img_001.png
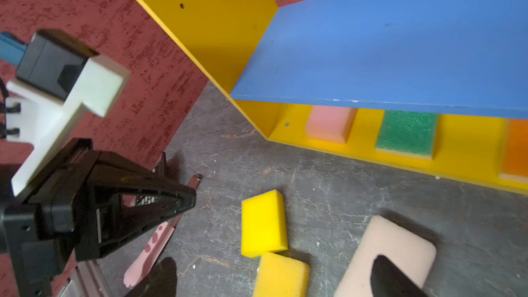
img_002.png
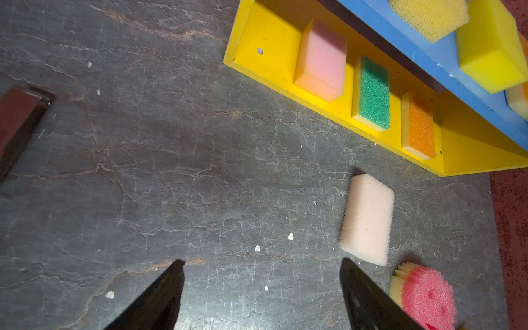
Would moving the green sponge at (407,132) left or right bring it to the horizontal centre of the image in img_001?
left
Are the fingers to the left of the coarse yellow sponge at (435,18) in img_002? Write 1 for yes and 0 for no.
1
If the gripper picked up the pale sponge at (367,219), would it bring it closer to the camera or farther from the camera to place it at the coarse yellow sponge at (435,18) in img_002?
closer
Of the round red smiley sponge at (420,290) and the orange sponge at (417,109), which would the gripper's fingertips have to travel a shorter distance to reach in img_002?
the round red smiley sponge
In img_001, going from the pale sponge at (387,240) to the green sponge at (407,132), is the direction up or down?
up
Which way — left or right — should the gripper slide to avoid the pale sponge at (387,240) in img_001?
left
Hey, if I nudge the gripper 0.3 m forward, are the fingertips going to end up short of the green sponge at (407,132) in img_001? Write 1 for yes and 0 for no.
0
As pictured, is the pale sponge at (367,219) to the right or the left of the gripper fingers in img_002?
right
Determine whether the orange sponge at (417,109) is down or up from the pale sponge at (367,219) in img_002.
up
